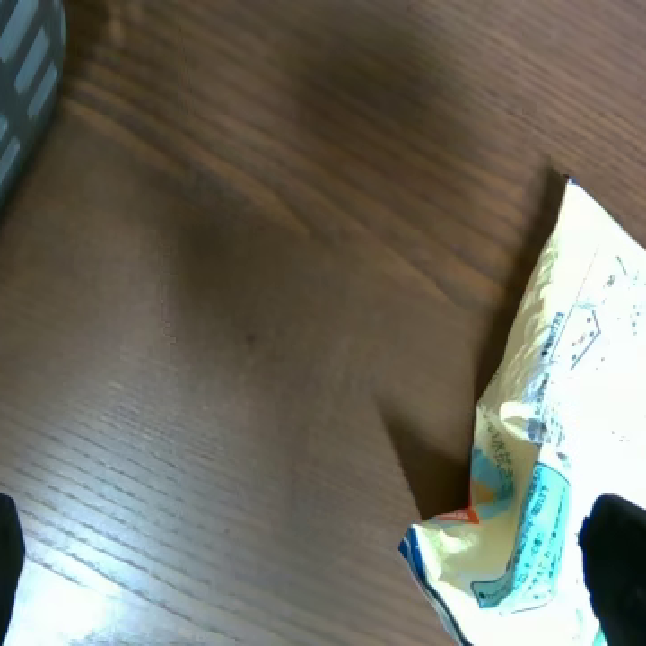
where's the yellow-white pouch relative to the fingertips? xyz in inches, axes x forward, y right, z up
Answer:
(6.0, 5.5, 0.6)
